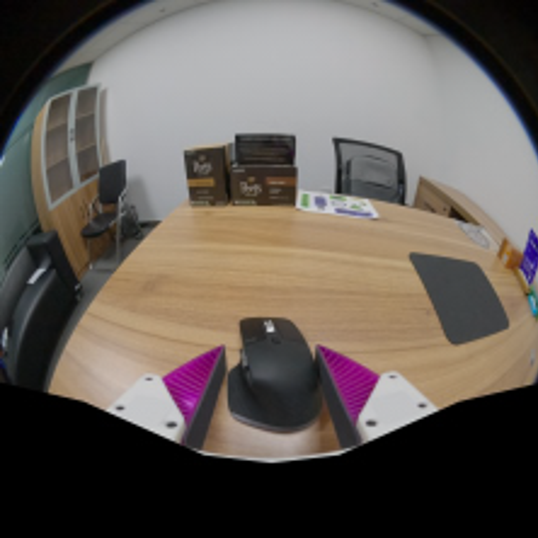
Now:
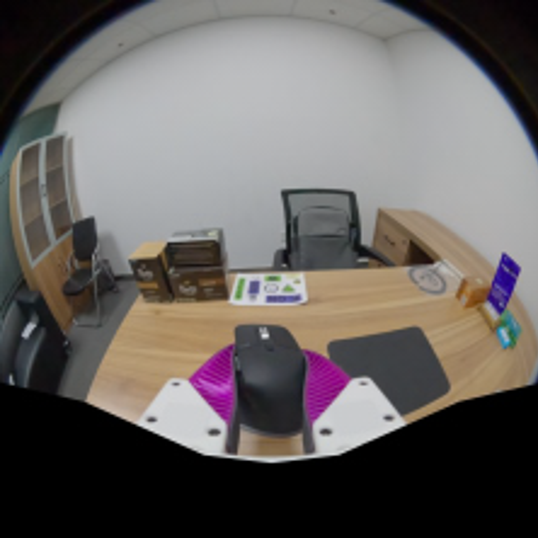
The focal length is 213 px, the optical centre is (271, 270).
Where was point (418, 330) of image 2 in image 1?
[476, 267]
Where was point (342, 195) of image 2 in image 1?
[390, 153]
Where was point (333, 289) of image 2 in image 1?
[398, 216]
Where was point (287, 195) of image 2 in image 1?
[338, 142]
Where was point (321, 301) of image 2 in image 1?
[390, 221]
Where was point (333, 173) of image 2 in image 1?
[377, 137]
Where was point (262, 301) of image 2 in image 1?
[332, 211]
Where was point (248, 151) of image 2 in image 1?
[295, 105]
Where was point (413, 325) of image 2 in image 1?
[473, 261]
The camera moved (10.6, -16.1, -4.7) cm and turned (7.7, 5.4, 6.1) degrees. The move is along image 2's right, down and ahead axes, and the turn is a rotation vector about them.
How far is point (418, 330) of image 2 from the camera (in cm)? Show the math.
Same point in image 1: (476, 267)
Lens distortion: too large to triangulate
Depth ≈ 40.7 cm
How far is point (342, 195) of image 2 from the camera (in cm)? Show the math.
Same point in image 1: (390, 153)
Lens distortion: too large to triangulate
Depth ≈ 107.8 cm
